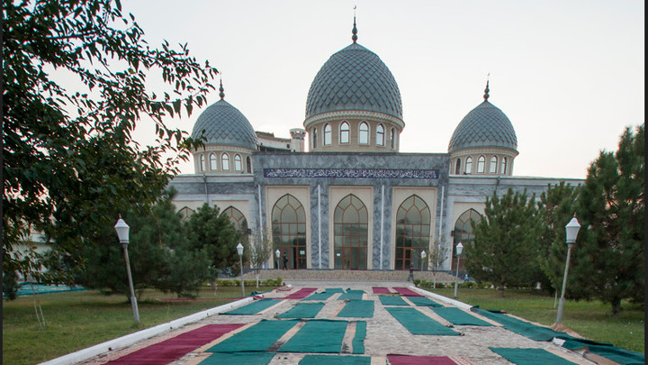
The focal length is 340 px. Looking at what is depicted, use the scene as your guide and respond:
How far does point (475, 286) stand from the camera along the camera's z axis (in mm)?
19766

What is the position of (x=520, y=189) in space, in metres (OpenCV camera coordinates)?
(14.51, 0.53, 25.44)

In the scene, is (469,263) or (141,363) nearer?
(141,363)

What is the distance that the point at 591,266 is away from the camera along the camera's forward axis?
829cm

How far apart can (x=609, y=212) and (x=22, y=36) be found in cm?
1143

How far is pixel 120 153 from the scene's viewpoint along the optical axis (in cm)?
409

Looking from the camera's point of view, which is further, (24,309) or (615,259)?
(24,309)

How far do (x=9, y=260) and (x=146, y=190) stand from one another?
2097mm

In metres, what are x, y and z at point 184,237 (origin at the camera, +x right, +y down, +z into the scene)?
(-4.49, 1.77, 11.12)

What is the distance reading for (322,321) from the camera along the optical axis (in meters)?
7.46

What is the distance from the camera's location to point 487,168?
31875mm

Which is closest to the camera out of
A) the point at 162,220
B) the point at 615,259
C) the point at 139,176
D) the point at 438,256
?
the point at 139,176

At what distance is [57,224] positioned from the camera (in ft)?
14.0

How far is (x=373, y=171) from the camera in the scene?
964 inches

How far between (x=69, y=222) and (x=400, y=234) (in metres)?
22.9

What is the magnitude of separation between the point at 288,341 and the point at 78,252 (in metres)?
6.57

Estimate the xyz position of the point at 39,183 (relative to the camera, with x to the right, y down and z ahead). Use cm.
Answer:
(-292, 1, 354)

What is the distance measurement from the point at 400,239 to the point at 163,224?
18182 mm

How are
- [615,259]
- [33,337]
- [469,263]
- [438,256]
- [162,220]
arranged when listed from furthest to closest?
[438,256], [469,263], [162,220], [615,259], [33,337]

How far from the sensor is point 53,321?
834cm

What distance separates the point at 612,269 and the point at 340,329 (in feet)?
22.2

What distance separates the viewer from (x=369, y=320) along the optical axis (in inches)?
310

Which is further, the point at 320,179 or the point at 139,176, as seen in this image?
the point at 320,179
